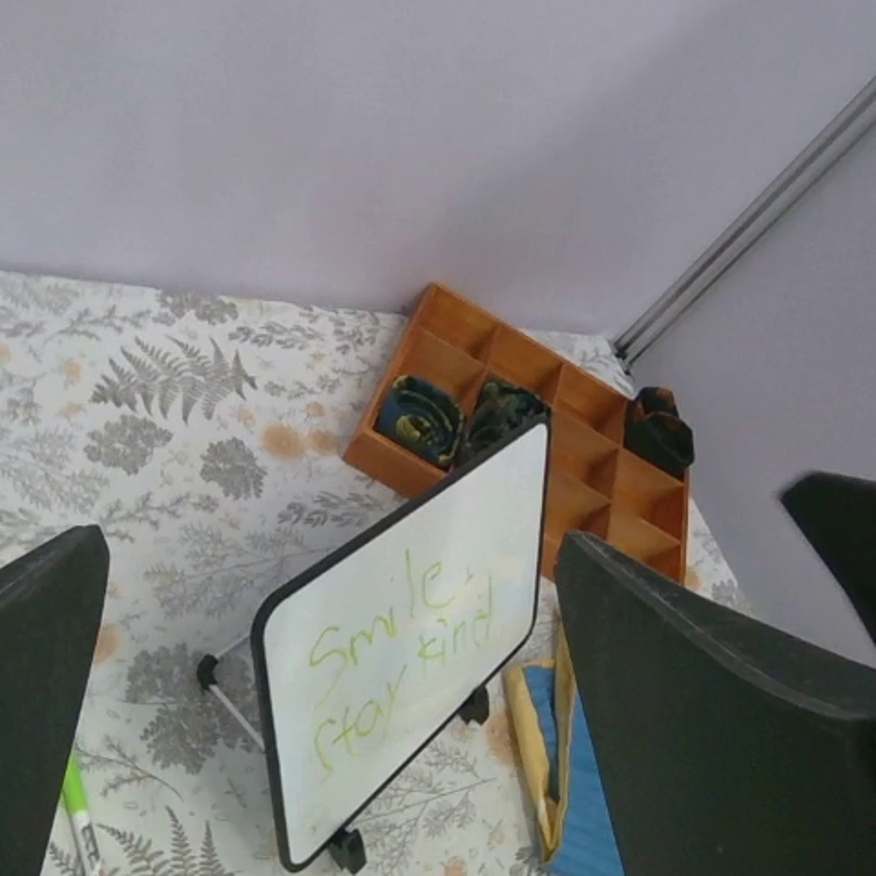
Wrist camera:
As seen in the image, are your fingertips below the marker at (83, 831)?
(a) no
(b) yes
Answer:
a
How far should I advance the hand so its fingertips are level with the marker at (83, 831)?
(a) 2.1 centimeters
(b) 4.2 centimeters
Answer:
b
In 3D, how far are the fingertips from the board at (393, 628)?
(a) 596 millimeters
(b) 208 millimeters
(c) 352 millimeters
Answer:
c
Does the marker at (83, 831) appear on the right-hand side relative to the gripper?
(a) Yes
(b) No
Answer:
b
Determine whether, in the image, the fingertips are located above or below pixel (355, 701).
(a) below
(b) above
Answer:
b
